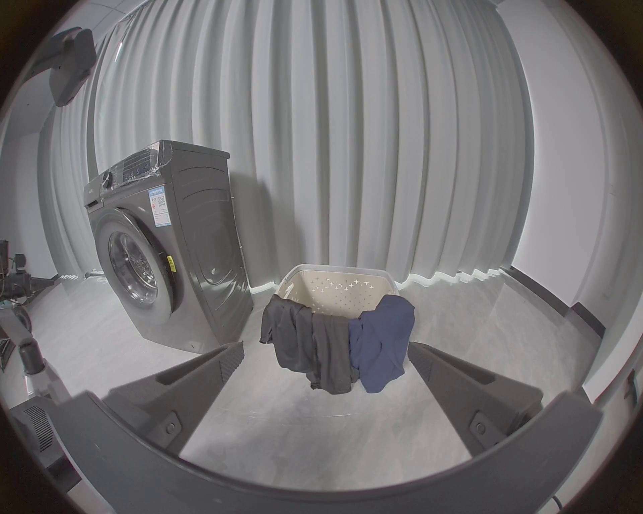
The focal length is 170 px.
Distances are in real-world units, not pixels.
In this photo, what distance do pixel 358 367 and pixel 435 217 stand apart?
100.9 centimetres

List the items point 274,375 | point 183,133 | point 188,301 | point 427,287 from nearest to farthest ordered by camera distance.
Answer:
point 188,301, point 274,375, point 183,133, point 427,287

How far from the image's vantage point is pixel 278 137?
78.6 cm

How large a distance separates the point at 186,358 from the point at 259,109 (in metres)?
1.300

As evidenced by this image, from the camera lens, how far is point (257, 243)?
40.78 inches

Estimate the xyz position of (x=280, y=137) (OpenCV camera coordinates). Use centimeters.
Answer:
(-21.7, -62.6, 79.3)

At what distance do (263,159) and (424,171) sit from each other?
91.9 centimetres

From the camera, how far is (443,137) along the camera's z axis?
0.787 metres

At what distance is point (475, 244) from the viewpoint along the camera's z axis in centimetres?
106.5

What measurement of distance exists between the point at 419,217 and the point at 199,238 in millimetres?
1141

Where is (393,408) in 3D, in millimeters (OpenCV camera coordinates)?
(248, 528, 458)

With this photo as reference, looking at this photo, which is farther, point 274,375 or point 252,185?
point 252,185

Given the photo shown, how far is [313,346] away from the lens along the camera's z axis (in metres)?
0.474

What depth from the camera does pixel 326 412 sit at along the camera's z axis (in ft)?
1.536

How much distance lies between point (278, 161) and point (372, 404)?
3.786 feet

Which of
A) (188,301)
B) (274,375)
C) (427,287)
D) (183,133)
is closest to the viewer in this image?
(188,301)

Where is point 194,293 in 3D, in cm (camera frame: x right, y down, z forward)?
(-41.8, 12.0, 48.7)

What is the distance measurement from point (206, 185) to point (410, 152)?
1021 millimetres

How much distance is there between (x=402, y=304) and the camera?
1.438ft

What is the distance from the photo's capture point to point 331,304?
758 mm

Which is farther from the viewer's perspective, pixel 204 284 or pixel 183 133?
pixel 183 133

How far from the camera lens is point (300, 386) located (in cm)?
56.2
